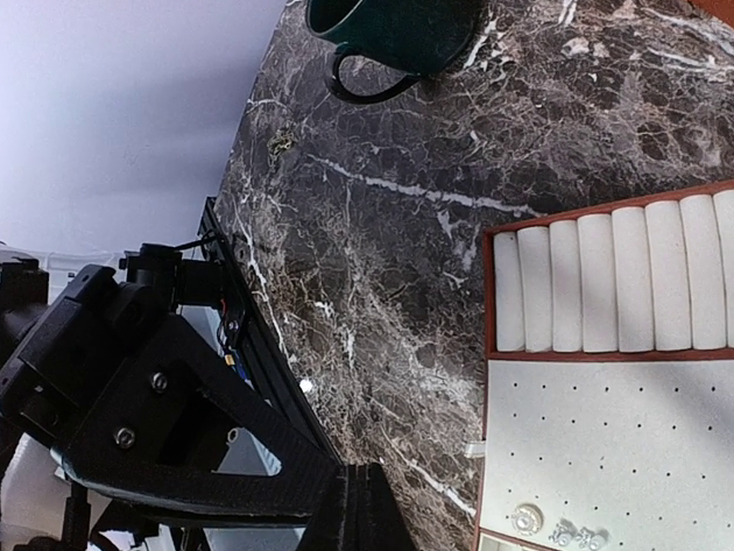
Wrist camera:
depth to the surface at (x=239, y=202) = 0.53 metres
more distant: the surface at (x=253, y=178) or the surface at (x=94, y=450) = The surface at (x=253, y=178)
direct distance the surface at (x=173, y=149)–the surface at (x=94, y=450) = 0.61 metres
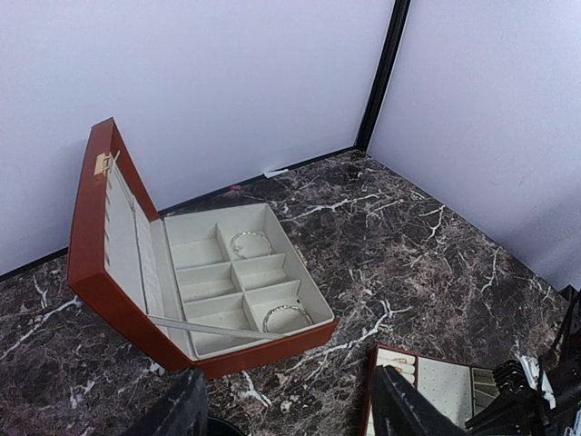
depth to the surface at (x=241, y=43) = 0.46 metres
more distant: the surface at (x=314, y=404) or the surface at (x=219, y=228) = The surface at (x=219, y=228)
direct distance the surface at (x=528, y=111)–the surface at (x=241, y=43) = 0.63 metres
